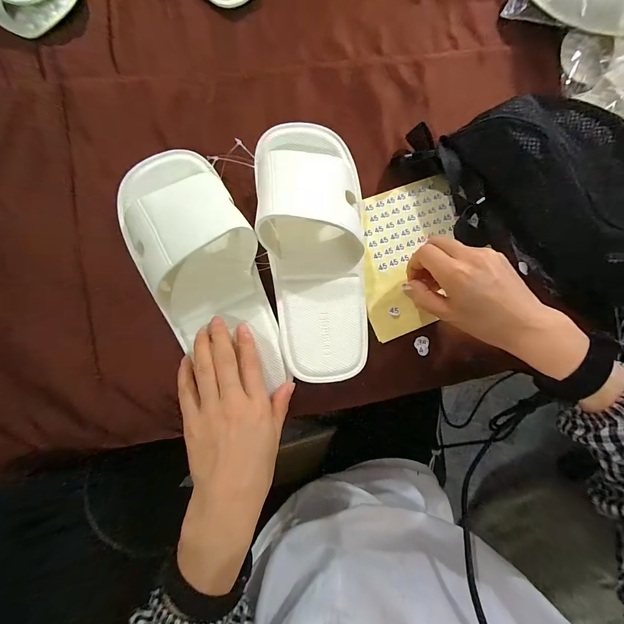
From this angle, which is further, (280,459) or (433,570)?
(280,459)

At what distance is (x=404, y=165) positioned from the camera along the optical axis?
37.3 cm

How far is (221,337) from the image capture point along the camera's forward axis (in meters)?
0.300

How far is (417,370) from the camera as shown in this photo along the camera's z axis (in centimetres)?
35.9

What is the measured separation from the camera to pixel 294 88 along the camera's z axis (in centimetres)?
38.7

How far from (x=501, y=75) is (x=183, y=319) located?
19.10 inches

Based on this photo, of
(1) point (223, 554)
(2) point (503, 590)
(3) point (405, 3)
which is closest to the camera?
(1) point (223, 554)

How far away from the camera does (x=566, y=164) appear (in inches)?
13.44

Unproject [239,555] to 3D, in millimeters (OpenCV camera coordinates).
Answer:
(-54, 180, 236)

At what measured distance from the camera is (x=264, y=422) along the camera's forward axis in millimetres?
269

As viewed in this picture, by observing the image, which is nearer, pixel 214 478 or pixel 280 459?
pixel 214 478

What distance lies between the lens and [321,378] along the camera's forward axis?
322 mm

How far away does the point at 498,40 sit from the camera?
0.415m

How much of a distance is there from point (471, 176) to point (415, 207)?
0.073 metres

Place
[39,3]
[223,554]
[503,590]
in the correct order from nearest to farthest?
1. [223,554]
2. [503,590]
3. [39,3]

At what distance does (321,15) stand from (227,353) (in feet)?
1.432

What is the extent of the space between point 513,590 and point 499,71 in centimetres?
56.1

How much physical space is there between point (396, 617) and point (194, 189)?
410mm

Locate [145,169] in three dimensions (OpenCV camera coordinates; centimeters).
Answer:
(-16.4, -14.1, 31.5)

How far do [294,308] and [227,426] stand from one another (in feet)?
0.425

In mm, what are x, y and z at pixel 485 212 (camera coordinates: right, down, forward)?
(202, -117, 373)

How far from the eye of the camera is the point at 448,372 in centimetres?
36.9

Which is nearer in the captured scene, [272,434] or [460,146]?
[272,434]
